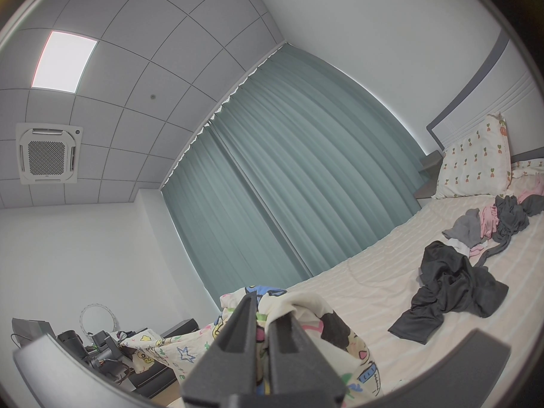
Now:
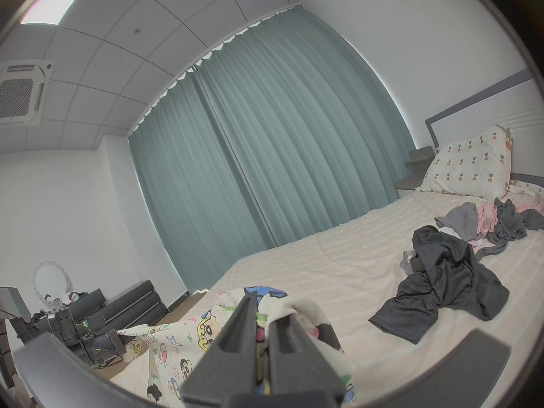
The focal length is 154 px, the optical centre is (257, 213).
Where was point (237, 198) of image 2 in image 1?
[269, 236]
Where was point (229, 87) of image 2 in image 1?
[245, 137]
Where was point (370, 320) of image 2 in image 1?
[389, 330]
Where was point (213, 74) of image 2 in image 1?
[227, 126]
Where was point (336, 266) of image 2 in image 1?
[364, 289]
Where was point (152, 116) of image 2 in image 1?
[180, 169]
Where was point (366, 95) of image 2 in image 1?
[367, 116]
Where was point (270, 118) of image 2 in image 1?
[286, 160]
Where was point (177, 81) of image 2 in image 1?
[197, 136]
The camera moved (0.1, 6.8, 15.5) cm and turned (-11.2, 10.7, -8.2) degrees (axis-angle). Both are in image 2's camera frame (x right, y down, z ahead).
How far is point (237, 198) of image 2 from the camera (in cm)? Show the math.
Match in image 1: (269, 236)
Lens distortion: small
Without the rotation = (269, 236) rotated by (11.2, -10.7, 8.2) degrees = (239, 205)
Disparity in y = 205 − 198 = 7 px, too small to triangulate
Depth by eye ≈ 161.9 cm
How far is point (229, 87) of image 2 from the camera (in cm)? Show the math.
Match in image 1: (245, 137)
Lens distortion: too large to triangulate
Depth by eye ≈ 141.8 cm
